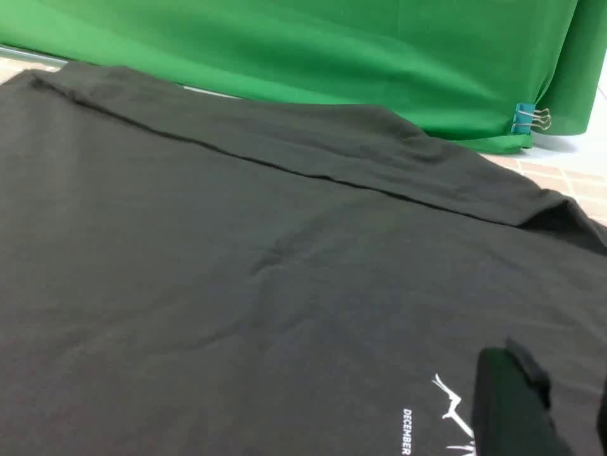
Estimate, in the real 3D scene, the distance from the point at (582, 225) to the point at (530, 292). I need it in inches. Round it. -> approx. 5 in
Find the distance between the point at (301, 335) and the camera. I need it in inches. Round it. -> approx. 14 in
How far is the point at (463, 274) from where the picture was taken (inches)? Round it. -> approx. 17 in
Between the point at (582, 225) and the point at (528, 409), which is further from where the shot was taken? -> the point at (582, 225)
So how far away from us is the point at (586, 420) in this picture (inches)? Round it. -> approx. 12 in
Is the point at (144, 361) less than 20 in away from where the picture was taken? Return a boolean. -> true
